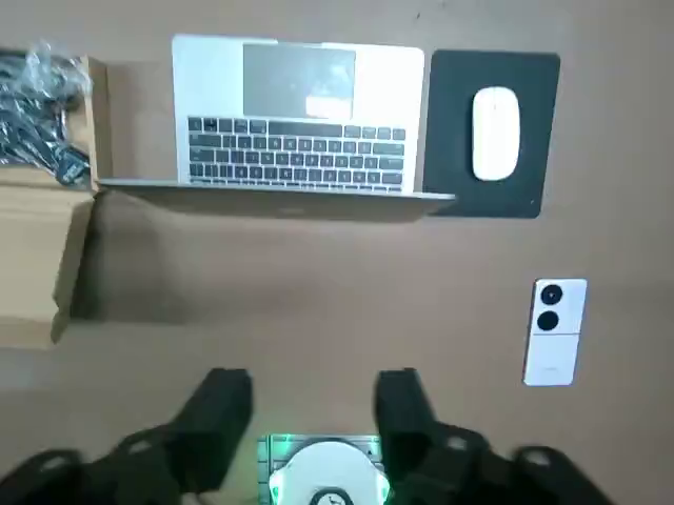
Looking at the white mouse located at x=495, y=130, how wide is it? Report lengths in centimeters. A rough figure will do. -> Around 6 cm, I'd say.
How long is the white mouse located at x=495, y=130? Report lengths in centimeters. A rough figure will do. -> It's about 11 cm long.
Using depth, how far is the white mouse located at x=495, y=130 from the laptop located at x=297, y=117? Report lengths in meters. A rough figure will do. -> Straight line: 0.25 m.
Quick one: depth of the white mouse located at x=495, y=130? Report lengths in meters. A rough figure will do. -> 0.50 m.
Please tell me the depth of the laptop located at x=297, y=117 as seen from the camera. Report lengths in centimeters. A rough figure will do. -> Depth: 51 cm.
